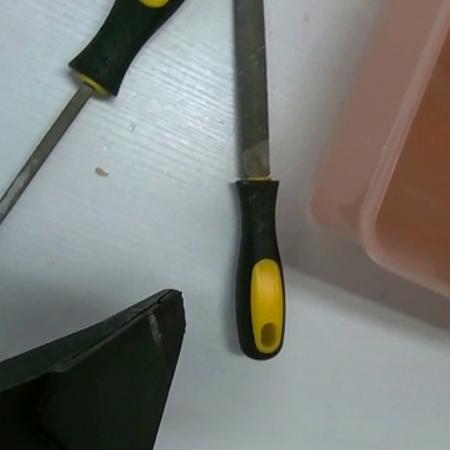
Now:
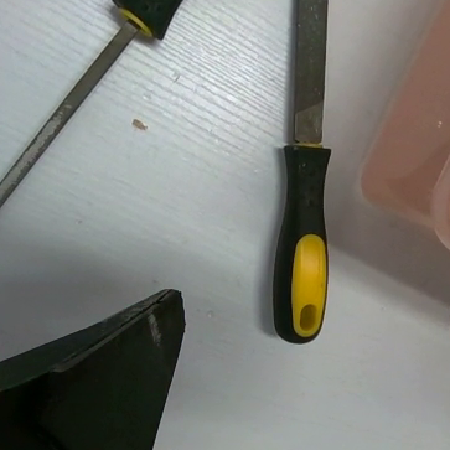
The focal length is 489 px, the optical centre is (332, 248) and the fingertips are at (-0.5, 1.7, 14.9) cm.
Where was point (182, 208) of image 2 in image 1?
[146, 244]
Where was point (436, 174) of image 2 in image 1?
[362, 198]
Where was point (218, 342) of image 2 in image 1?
[189, 364]
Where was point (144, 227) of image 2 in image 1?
[112, 264]
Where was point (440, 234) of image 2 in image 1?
[368, 250]
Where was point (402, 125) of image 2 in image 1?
[343, 154]
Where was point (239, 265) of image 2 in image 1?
[203, 292]
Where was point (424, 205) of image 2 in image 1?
[356, 225]
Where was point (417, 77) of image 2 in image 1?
[354, 109]
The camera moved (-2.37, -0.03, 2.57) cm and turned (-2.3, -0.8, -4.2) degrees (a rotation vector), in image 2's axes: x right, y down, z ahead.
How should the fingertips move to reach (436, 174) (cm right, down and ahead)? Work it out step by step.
Same point in image 1: (362, 198)
Lens distortion: small
Corrected for the turn = (362, 198) rotated by (2.3, 0.8, 4.2) degrees = (373, 181)
Parallax in x = 373 − 436 = -63 px
Pixels from centre = 373 − 332 = 41 px
Depth = (focal length × move right − pixels from centre × move ahead) / parallax = (489 × (-2.37) − 41 × 2.57) / (-63) = (-1158.93 − 105.37) / (-63) = -1264.3 / (-63) = 20.1 cm
Right of the camera = (x − centre x) × depth / focal length = (436 − 332) × 20.1 / 489 = 4.3 cm
Down from the camera = (y − centre y) × depth / focal length = (174 − 248) × 20.1 / 489 = -3.0 cm
Offset = (right, down, depth) − fingertips = (4.3, -3.0, 20.1) − (-0.5, 1.7, 14.9) = (4.8, -4.7, 5.2) cm
Between the fingers? no
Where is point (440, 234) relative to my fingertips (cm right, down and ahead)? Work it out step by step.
Same point in image 1: (368, 250)
Lens distortion: small
Corrected for the turn = (368, 250) rotated by (2.3, 0.8, 4.2) degrees = (375, 233)
Parallax in x = 375 − 440 = -65 px
Pixels from centre = 375 − 332 = 43 px
Depth = (focal length × move right − pixels from centre × move ahead) / parallax = (489 × (-2.37) − 43 × 2.57) / (-65) = (-1158.93 − 110.51) / (-65) = -1269.44 / (-65) = 19.5 cm
Right of the camera = (x − centre x) × depth / focal length = (440 − 332) × 19.5 / 489 = 4.3 cm
Down from the camera = (y − centre y) × depth / focal length = (234 − 248) × 19.5 / 489 = -0.6 cm
Offset = (right, down, depth) − fingertips = (4.3, -0.6, 19.5) − (-0.5, 1.7, 14.9) = (4.8, -2.3, 4.6) cm
Between the fingers? no
